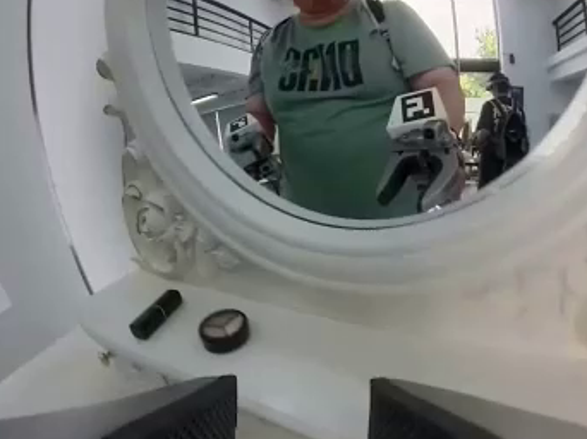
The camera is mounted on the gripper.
[INFO] grip width for the round compact @ (x=222, y=331): 4.8 centimeters
[INFO] depth reading for the round compact @ (x=222, y=331): 23.8 centimeters
